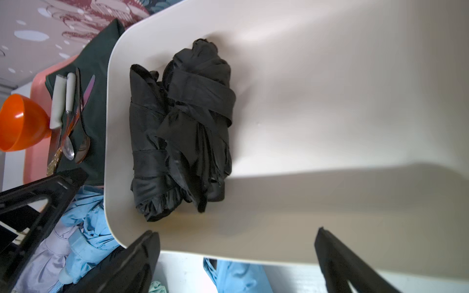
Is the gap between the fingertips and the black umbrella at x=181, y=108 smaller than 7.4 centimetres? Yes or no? no
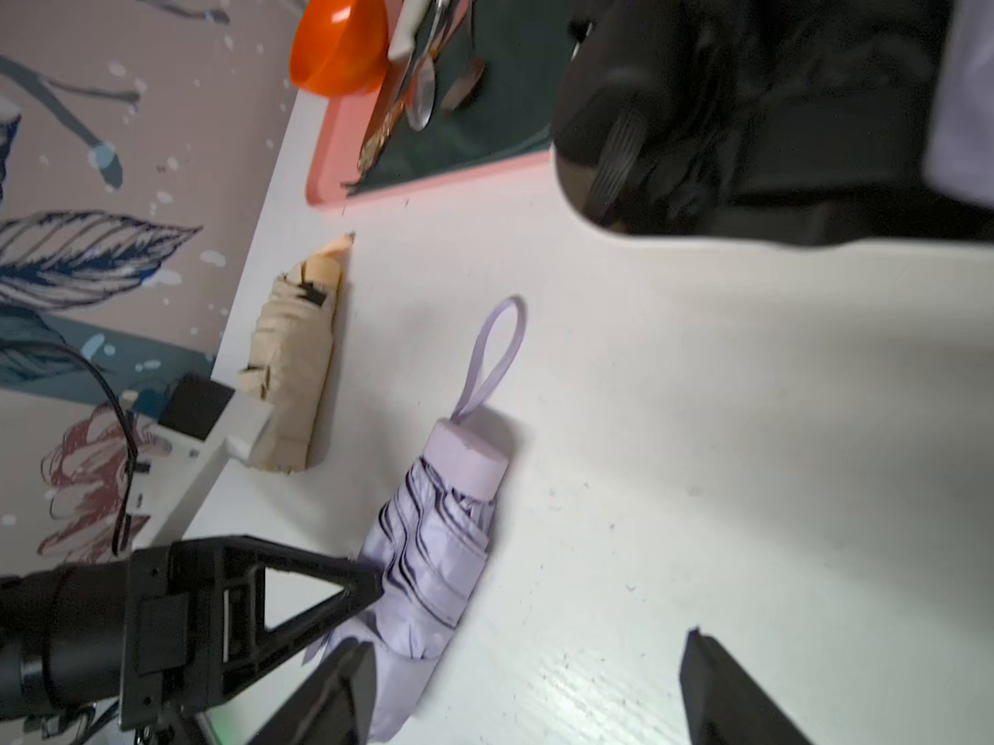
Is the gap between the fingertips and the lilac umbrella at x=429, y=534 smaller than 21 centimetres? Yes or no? yes
